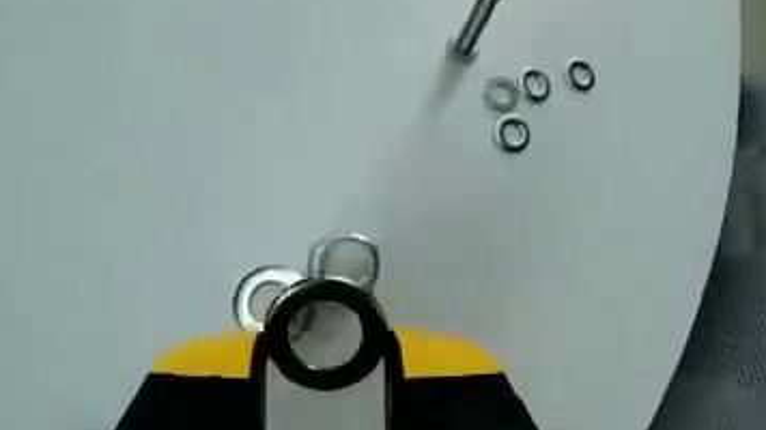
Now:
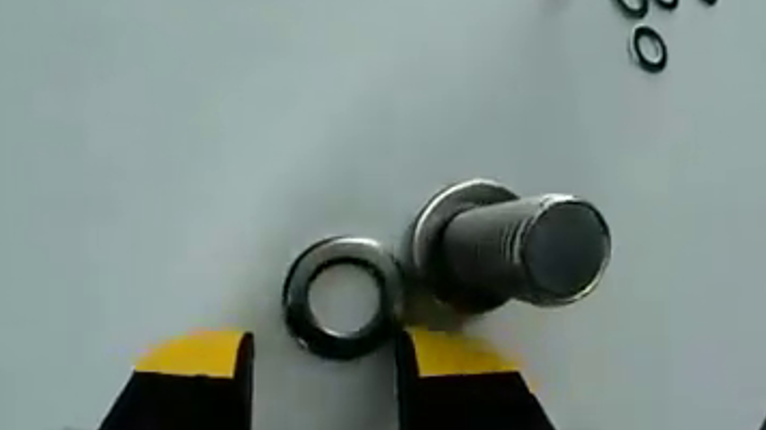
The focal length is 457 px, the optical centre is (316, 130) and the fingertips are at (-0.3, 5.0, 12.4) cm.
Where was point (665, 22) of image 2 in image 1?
[533, 112]
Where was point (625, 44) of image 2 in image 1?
[491, 133]
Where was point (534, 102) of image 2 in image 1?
[407, 179]
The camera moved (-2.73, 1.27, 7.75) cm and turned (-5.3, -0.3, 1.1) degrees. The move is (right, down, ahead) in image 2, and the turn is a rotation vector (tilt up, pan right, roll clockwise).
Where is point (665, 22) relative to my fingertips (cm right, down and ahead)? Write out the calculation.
Match in image 1: (533, 112)
Lens distortion: too large to triangulate
Estimated depth ≈ 14.5 cm
Right of the camera ≈ 14.5 cm
Down from the camera ≈ -4.5 cm
Offset = (right, down, depth) - fingertips = (14.5, -4.5, 14.5) - (-0.3, 5.0, 12.4) = (14.8, -9.5, 2.1) cm
Between the fingers? no
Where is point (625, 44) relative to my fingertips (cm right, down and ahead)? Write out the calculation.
Match in image 1: (491, 133)
Lens distortion: too large to triangulate
Estimated depth ≈ 14.3 cm
Right of the camera ≈ 11.7 cm
Down from the camera ≈ -3.3 cm
Offset = (right, down, depth) - fingertips = (11.7, -3.3, 14.3) - (-0.3, 5.0, 12.4) = (12.0, -8.3, 1.9) cm
Between the fingers? no
